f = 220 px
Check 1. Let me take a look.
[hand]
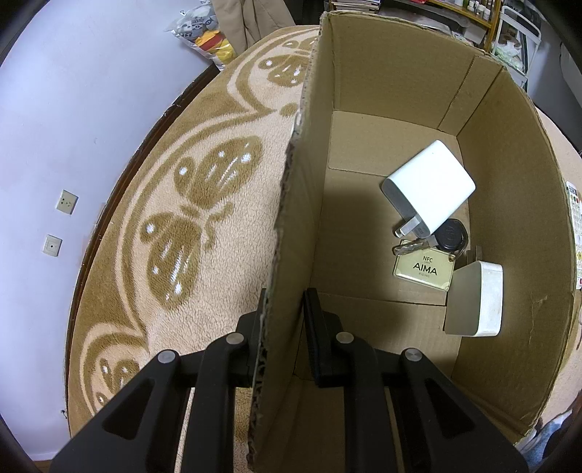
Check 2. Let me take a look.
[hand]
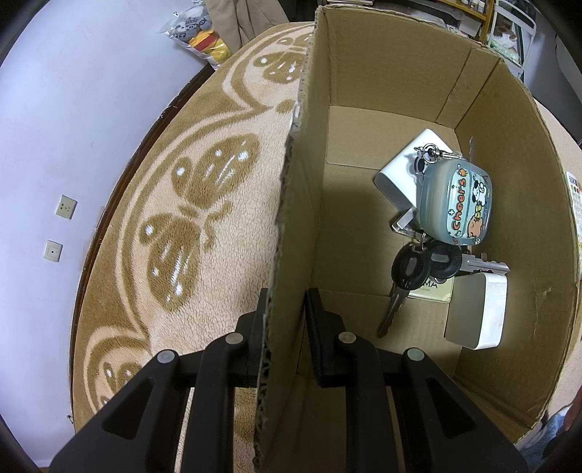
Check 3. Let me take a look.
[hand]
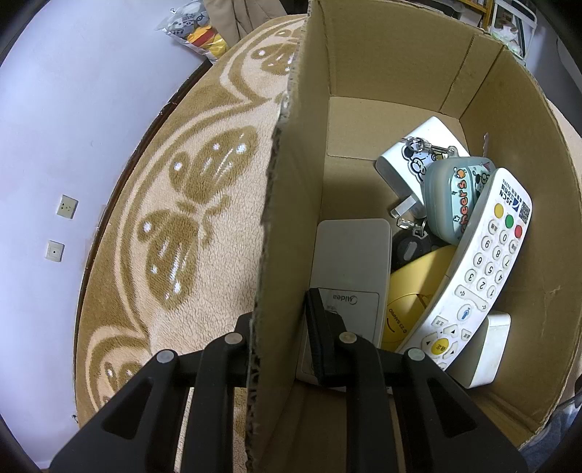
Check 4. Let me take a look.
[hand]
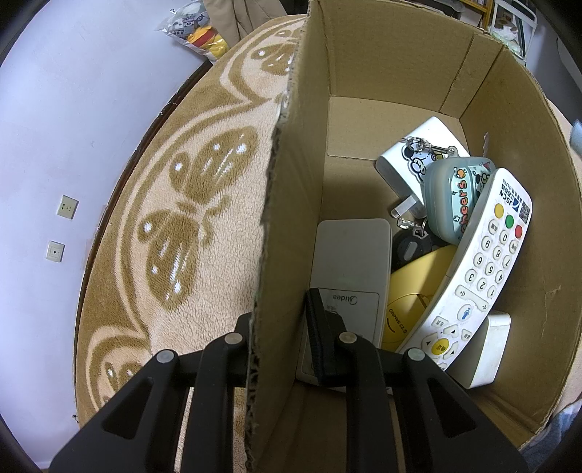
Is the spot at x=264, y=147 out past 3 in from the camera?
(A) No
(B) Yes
B
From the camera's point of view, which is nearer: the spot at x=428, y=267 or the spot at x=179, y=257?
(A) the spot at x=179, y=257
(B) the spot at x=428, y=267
B
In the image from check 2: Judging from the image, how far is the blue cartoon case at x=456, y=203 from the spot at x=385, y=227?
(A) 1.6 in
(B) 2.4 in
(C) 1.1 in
B
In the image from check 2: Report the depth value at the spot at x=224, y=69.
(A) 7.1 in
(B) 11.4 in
B
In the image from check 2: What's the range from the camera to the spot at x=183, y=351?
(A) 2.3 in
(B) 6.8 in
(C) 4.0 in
B
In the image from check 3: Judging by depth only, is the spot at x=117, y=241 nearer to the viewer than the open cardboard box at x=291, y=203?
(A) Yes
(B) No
B
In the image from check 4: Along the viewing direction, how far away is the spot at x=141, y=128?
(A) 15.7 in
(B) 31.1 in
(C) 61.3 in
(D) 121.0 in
B
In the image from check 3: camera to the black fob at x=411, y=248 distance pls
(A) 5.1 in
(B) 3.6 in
A
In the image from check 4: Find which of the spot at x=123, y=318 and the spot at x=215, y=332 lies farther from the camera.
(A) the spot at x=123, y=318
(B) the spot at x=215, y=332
A
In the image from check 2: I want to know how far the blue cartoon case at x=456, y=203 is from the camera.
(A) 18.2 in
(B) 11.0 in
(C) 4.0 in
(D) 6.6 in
C
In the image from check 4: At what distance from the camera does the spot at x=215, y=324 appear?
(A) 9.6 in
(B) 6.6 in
B
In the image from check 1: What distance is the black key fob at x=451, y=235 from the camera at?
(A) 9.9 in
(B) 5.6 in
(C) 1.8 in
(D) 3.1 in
B
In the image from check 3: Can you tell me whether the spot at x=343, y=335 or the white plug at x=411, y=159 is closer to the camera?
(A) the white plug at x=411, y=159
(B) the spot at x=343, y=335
B
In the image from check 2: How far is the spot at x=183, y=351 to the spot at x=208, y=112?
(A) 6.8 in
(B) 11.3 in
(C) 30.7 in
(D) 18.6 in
B
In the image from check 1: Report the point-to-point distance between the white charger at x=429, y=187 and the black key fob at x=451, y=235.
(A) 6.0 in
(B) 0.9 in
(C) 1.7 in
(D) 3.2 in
C
